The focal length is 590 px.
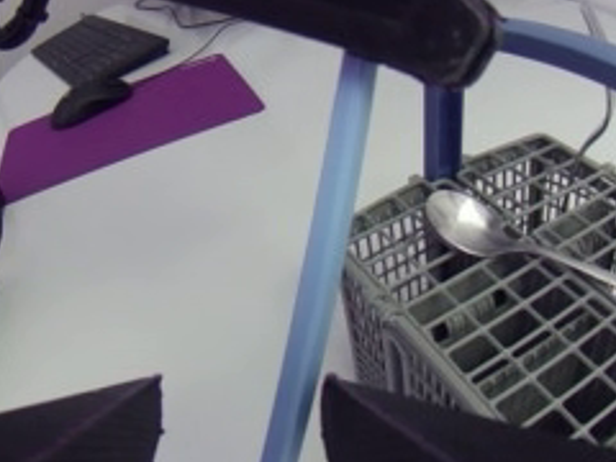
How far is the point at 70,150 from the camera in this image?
0.70 m

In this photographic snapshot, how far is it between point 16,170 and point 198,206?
0.32 m

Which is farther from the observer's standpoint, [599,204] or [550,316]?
[599,204]

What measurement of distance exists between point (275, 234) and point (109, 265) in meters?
0.15

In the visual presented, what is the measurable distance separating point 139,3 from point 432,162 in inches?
49.10

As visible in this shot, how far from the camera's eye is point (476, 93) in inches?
24.66

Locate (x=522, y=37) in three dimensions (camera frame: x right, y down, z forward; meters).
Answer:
(0.080, -0.070, 0.196)

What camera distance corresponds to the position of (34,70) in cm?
105.7

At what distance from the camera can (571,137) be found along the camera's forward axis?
525mm

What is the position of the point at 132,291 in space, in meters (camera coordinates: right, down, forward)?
(-0.142, 0.049, 0.457)

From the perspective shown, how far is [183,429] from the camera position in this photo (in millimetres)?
343

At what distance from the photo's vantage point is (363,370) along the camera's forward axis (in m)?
0.33

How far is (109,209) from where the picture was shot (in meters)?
0.57

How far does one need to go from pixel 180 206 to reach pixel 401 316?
359 millimetres

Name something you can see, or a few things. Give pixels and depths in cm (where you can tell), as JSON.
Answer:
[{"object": "blue utensil", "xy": [311, 268]}, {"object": "spoon", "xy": [530, 247], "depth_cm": 23.8}]

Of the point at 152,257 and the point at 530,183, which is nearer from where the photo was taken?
the point at 530,183

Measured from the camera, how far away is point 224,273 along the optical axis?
1.499 feet

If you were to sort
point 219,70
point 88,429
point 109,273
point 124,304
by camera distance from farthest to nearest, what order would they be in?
point 219,70
point 109,273
point 124,304
point 88,429
